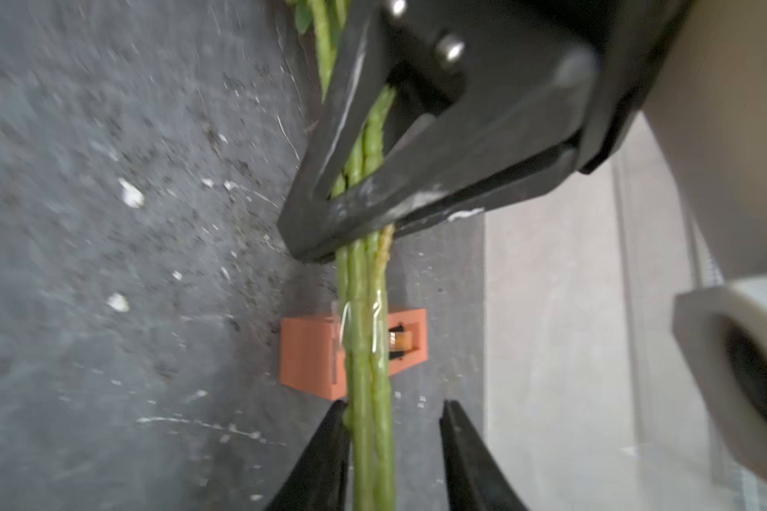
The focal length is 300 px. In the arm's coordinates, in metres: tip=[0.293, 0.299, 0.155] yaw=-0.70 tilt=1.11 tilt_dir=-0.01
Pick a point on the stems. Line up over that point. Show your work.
Stems: pixel (363, 352)
Where the gripper would land: (193, 356)
Error right in the picture ~ -0.020 m, after correcting for the viewing angle (in raw pixels, the point is right of the landing spot)
Error up in the picture ~ 0.021 m
Picture right, in the arm's axes = (cos(yaw), sin(yaw)) = (cos(-0.70), sin(-0.70)) = (0.765, -0.644)
Picture up, in the arm's axes = (-sin(yaw), cos(yaw)) = (0.644, 0.765)
Move = error right * picture right + error up * picture up = -0.020 * (0.765, -0.644) + 0.021 * (0.644, 0.765) = (-0.002, 0.029) m
Target = tip + move = (0.293, 0.299) + (-0.002, 0.029) = (0.291, 0.328) m
Distance to move = sqrt((-0.002)**2 + 0.029**2) = 0.029 m
Already lined up (within 0.02 m)? 0.029 >= 0.02, so no
